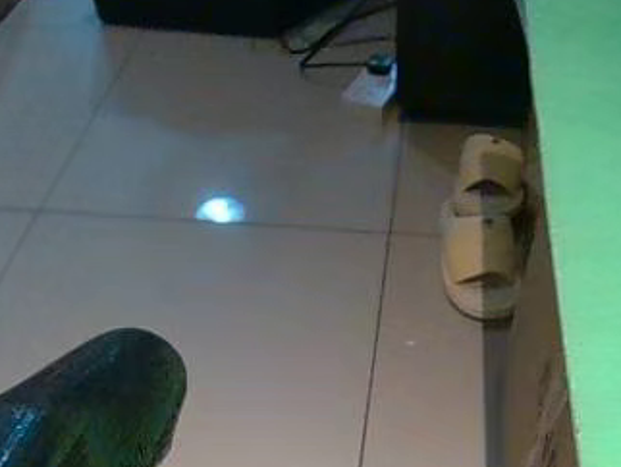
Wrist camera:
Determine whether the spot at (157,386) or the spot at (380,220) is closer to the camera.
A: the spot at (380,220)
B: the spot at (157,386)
B: the spot at (157,386)
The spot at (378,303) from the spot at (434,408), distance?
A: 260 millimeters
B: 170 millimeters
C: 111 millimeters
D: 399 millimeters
B: 170 millimeters
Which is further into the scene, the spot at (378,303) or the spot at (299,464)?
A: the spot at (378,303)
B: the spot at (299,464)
A: the spot at (378,303)
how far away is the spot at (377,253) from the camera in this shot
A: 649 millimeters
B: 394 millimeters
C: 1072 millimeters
C: 1072 millimeters
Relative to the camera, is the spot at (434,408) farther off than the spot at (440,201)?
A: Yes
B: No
B: No
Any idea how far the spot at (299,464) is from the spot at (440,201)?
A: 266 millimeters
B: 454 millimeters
B: 454 millimeters
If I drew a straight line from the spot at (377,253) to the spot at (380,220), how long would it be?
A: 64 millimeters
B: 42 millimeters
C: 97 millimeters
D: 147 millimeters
A: 64 millimeters
